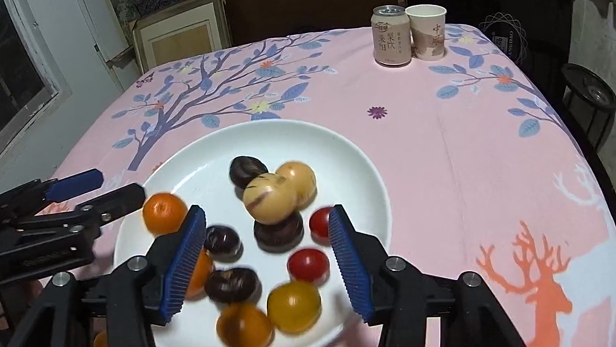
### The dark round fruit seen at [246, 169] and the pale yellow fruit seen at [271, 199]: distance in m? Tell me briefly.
About 0.067 metres, straight-line.

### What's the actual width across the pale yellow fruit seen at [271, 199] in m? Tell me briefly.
I'd estimate 0.046 metres.

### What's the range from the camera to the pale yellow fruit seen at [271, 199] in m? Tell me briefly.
It's about 0.213 metres away.

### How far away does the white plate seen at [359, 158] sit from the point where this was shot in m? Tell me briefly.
It's roughly 0.240 metres from the lens.

